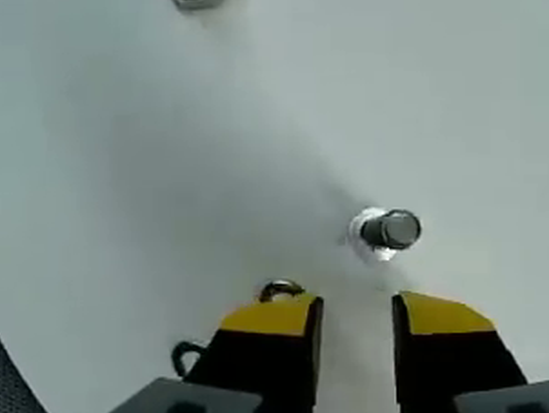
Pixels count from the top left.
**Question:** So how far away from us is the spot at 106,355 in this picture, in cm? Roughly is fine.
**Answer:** 15 centimetres

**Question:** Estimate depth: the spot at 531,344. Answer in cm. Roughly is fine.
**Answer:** 13 centimetres

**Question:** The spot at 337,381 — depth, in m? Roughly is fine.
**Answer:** 0.14 metres

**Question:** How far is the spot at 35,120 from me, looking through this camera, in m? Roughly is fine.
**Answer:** 0.17 metres

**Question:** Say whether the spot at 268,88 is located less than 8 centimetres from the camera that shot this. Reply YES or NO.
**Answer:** NO

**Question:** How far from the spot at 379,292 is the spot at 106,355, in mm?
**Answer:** 120 millimetres

